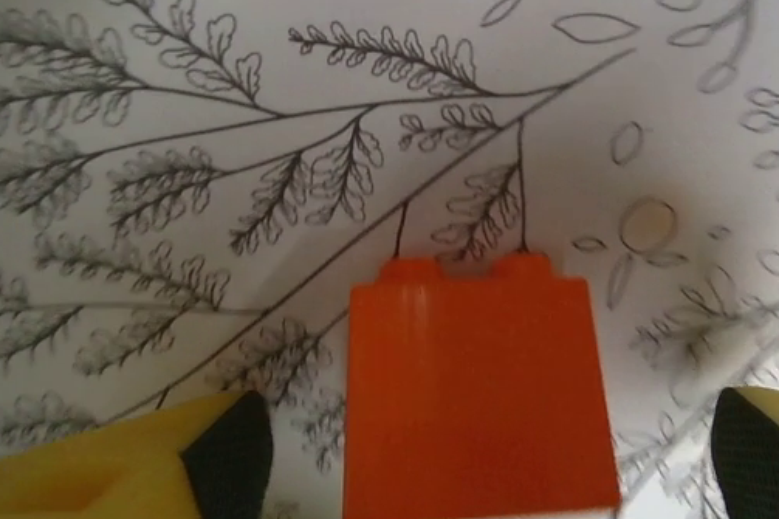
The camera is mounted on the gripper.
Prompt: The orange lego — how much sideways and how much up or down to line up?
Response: Left 0.1 inches, up 0.7 inches.

